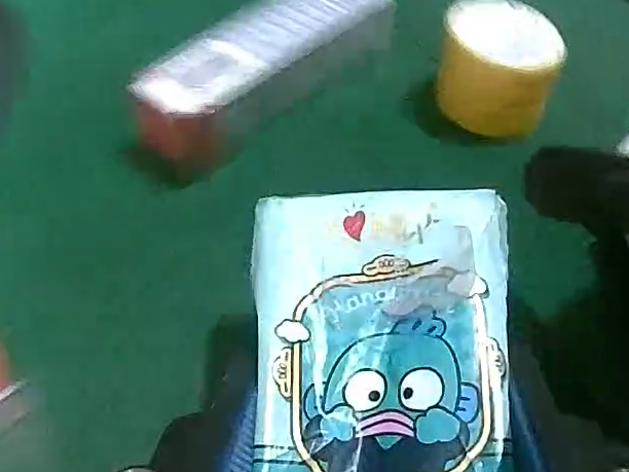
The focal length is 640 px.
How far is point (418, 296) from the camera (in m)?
0.11
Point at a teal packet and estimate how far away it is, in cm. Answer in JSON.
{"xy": [383, 461], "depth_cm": 9.9}
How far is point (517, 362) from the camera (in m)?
0.11
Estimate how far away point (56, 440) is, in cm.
16.5
